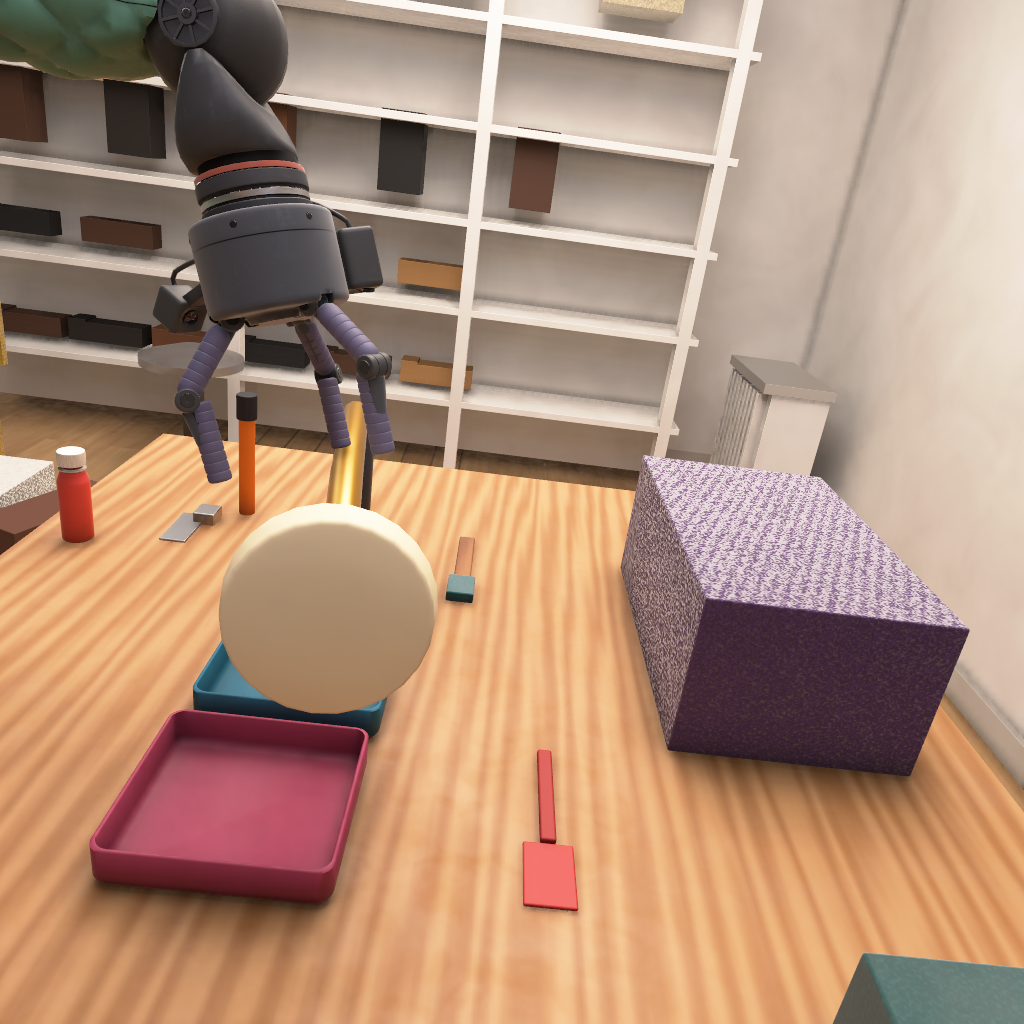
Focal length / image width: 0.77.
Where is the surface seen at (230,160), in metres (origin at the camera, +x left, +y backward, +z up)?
(0.154, -0.439, 0.193)

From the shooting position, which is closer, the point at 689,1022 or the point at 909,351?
the point at 689,1022

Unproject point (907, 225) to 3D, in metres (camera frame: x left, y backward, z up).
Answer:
(-1.470, -2.981, 1.065)

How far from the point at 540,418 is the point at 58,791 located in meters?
3.192

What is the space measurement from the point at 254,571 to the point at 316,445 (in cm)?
335.7

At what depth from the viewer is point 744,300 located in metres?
3.690

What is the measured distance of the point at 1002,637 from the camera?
2185mm

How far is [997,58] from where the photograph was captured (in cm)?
253.5

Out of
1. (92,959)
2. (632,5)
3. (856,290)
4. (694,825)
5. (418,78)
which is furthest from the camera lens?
(856,290)

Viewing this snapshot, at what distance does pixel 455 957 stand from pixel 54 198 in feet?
12.142

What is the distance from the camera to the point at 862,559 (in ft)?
2.255

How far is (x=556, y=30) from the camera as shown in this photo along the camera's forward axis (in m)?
2.753

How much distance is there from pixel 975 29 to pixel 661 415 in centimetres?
165.3

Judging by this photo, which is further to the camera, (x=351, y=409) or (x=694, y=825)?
(x=351, y=409)

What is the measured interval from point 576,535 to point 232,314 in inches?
24.28

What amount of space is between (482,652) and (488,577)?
0.481ft

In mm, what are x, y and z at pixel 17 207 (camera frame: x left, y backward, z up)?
(1943, -3150, 1196)

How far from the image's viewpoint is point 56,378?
11.709ft

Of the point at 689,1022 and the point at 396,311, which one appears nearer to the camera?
the point at 689,1022

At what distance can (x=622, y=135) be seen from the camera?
3.170 m

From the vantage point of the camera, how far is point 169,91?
3.119 metres

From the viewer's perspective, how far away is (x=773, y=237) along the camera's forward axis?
11.751 feet

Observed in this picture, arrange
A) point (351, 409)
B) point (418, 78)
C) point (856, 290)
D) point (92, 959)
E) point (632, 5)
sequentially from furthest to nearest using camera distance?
point (856, 290) > point (418, 78) > point (632, 5) > point (351, 409) > point (92, 959)
